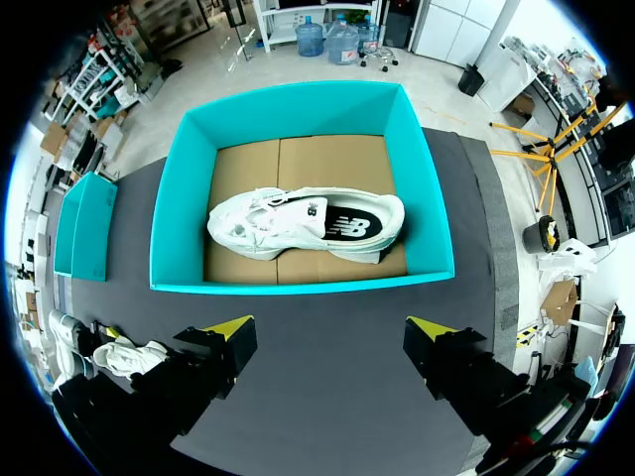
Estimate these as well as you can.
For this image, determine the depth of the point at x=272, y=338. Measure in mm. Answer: 313
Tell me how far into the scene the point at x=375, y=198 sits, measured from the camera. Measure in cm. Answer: 25.7
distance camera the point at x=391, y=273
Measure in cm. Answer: 32.5
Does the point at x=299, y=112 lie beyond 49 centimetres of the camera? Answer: no
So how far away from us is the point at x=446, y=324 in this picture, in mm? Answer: 316
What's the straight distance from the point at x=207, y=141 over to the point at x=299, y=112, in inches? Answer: 7.6
